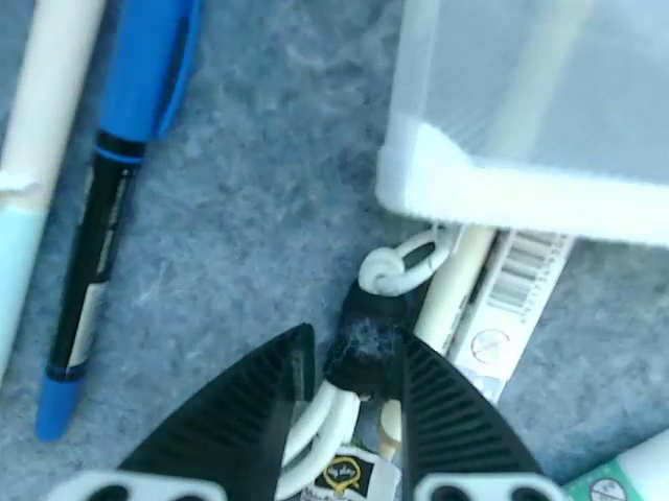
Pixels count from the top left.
the spot at (649,74) observed depth ... 11.3 cm
distance camera to the spot at (396,114) ... 11.6 cm
the spot at (190,359) depth from viewpoint ... 14.3 cm
range to the spot at (505,46) ... 11.2 cm
